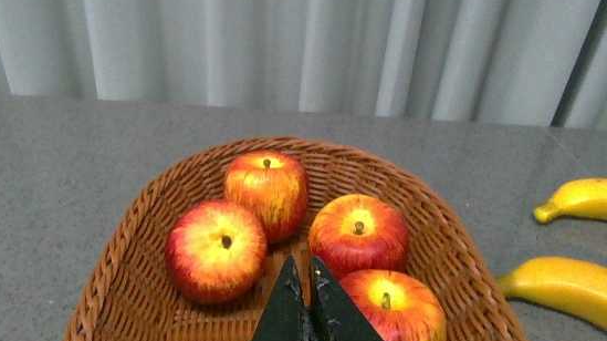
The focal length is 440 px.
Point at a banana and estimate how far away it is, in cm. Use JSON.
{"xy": [568, 285], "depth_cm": 31.5}
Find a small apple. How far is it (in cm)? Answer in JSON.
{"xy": [215, 246], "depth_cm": 27.7}
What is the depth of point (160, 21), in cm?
62.0
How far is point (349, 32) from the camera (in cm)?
59.6
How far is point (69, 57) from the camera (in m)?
0.664
